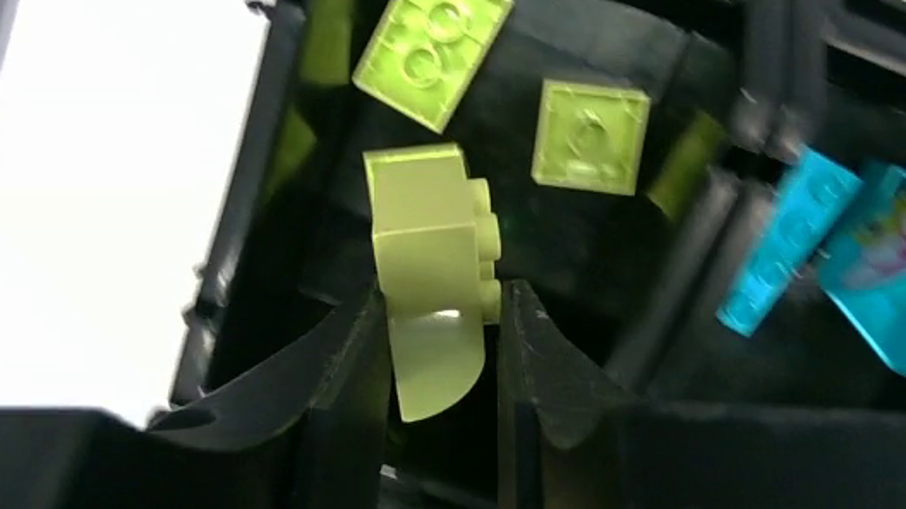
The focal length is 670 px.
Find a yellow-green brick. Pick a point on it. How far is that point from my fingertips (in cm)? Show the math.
Where the fingertips would meet: at (438, 294), depth ≈ 14.9 cm
Yellow-green brick: at (441, 23), depth ≈ 20.9 cm
Ahead = object depth − fingertip depth = 20.9 − 14.9 = 6.0 cm
Right of the fingertips ≈ -0.1 cm
Down from the fingertips ≈ -7.8 cm
Straight-line distance = √(ahead² + right² + down²) = √(6.0² + (-0.1)² + (-7.8)²) = 9.8 cm
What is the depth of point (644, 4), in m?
0.211
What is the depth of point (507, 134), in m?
0.235
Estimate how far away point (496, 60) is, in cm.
22.8
